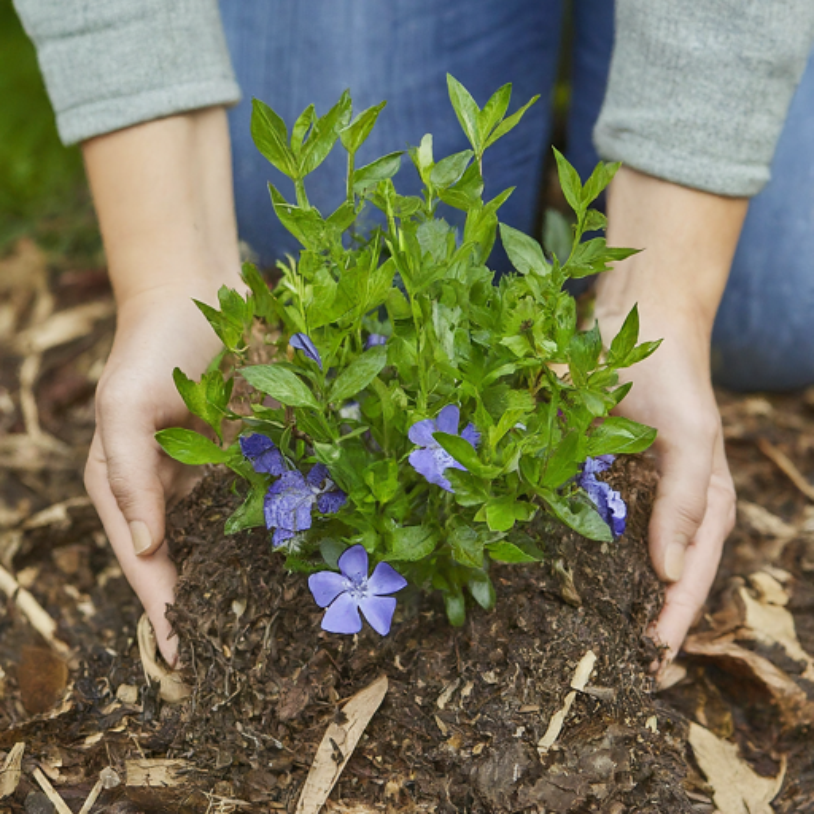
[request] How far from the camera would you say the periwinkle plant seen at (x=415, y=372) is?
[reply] 55.4 cm
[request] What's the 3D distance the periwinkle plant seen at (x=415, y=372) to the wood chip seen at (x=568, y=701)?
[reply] 15.9 cm
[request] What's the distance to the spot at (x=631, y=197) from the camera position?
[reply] 72.4 cm
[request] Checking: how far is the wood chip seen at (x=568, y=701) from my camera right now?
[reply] 57.8 cm
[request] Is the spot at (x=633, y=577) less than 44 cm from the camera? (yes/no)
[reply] no
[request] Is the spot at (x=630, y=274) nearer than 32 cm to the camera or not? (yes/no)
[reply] no
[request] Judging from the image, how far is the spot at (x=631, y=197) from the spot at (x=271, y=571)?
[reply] 29.1 cm
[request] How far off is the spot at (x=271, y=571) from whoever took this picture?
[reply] 59.9 cm
